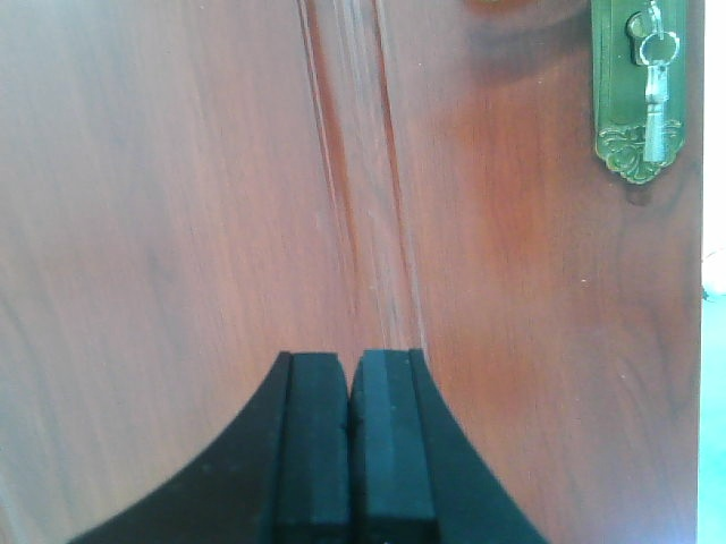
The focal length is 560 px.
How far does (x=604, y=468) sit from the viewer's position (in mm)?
501

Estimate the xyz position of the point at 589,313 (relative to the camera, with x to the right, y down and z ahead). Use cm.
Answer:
(19.1, 5.2, 45.3)

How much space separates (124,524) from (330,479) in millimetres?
25

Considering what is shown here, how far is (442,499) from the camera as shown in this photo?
67 mm

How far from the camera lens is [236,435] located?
7.9 cm

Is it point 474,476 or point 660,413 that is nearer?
point 474,476

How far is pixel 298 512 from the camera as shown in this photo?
66mm

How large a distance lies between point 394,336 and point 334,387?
1.282 feet

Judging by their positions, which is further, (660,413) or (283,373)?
(660,413)

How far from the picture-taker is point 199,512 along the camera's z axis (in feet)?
0.201

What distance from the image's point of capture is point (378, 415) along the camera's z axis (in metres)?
0.084

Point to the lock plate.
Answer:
[639, 90]

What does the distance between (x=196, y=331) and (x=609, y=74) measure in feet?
1.269

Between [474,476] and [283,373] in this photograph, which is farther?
[283,373]

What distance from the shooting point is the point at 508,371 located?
0.474 metres

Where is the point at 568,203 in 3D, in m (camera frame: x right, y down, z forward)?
(0.163, -0.033, 0.420)

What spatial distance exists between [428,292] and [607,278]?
139 millimetres

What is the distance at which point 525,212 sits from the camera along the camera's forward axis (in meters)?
0.428
